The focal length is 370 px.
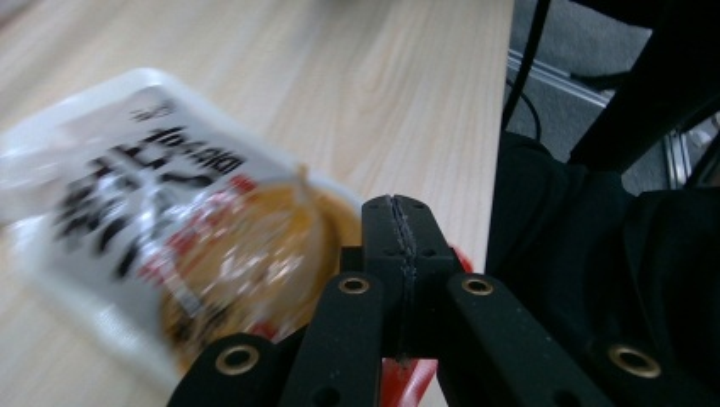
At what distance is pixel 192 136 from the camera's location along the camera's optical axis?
5.58 inches

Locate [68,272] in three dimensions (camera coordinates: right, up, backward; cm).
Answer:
(-9.0, -2.1, -11.3)

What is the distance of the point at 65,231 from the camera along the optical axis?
114 millimetres

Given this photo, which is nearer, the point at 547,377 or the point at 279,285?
the point at 547,377

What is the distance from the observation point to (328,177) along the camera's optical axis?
0.515 ft

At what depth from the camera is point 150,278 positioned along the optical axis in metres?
0.109

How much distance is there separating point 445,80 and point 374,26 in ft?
0.168

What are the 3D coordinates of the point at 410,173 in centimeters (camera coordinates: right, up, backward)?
(2.2, 1.4, -16.7)

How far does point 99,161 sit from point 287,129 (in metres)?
0.072

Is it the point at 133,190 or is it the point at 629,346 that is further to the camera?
the point at 133,190

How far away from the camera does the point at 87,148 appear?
12.4 cm

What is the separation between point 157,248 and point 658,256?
0.909 feet

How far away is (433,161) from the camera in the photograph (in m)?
0.172

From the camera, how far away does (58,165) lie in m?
0.120

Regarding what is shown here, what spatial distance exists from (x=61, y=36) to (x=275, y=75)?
0.307ft

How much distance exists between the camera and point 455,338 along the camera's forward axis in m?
0.064

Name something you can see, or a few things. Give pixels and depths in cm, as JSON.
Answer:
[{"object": "pouch", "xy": [155, 211], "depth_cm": 11.7}]

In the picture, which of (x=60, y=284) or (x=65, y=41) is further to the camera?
(x=65, y=41)
